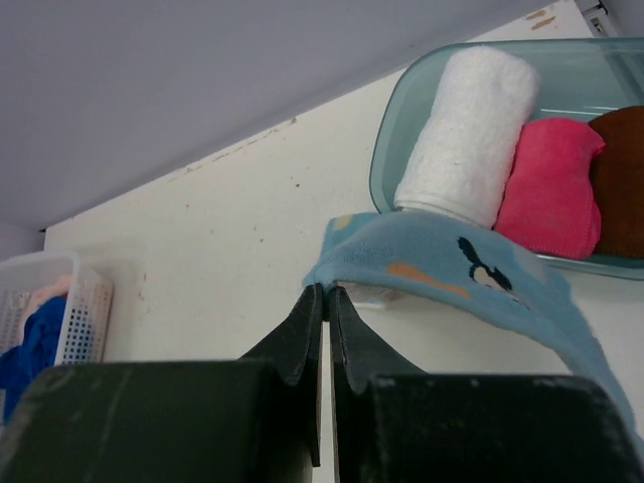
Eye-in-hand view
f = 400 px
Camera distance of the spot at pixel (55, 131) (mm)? Its depth is about 644 millimetres.
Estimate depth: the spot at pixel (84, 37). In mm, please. Roughly 503 millimetres.
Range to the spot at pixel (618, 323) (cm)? 42.1 centimetres from the camera.
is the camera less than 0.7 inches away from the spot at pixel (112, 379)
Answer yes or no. No
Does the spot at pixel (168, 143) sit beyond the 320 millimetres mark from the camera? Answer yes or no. Yes
